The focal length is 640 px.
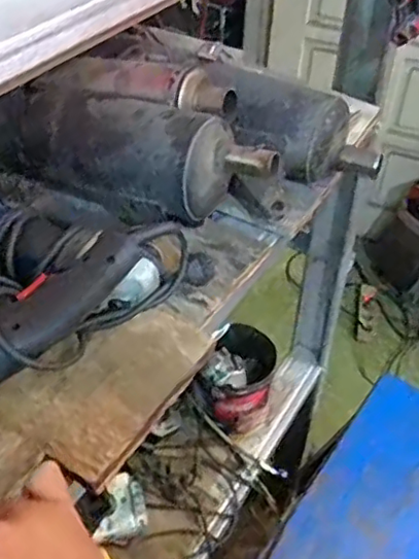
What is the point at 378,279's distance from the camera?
6.782 feet

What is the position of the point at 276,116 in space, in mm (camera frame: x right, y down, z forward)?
(77, -186, 718)

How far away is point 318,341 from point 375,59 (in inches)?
23.67

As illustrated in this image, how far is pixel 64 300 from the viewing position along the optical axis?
56.3 cm

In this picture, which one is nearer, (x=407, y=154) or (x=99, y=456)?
(x=99, y=456)

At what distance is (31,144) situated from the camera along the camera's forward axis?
68.9 centimetres

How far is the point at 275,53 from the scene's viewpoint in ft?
6.625

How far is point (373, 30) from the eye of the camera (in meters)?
0.892

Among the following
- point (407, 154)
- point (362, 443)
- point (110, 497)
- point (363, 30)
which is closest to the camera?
point (363, 30)

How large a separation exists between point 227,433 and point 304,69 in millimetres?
1317

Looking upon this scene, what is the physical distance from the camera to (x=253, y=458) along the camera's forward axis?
1169mm

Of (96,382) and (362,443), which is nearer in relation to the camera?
(96,382)

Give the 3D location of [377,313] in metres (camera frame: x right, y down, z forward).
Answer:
(0.521, 0.102, 2.014)

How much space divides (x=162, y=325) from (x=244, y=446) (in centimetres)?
61.2

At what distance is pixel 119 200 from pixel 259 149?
0.533 feet

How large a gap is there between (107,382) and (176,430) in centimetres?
58.7

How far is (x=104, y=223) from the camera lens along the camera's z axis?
2.387 feet

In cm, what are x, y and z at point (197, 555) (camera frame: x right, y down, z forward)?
(-2.0, 43.0, 106.4)

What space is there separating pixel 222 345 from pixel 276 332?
0.877m

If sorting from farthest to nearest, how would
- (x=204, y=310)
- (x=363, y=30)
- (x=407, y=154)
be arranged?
(x=407, y=154), (x=363, y=30), (x=204, y=310)

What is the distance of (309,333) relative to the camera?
1343 millimetres

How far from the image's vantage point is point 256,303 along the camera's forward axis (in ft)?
6.555

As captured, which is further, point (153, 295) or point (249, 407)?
point (249, 407)
